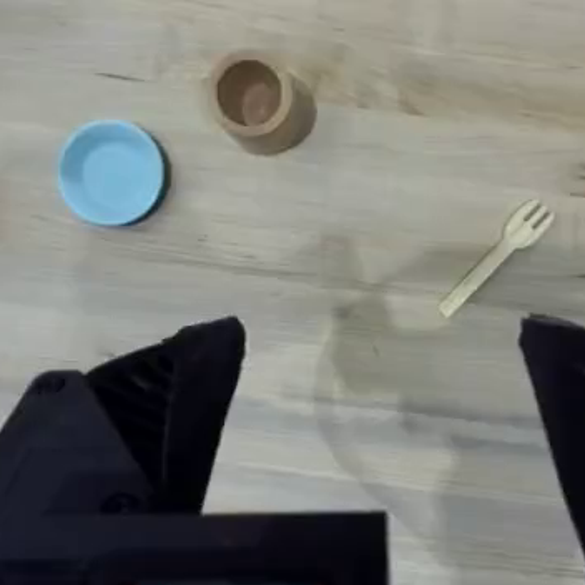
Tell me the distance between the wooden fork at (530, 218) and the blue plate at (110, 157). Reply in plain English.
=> I'd say 12.6 inches.
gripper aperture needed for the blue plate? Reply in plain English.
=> 3.0 inches, roughly.
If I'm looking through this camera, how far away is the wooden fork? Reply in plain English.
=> 18.0 inches, roughly.
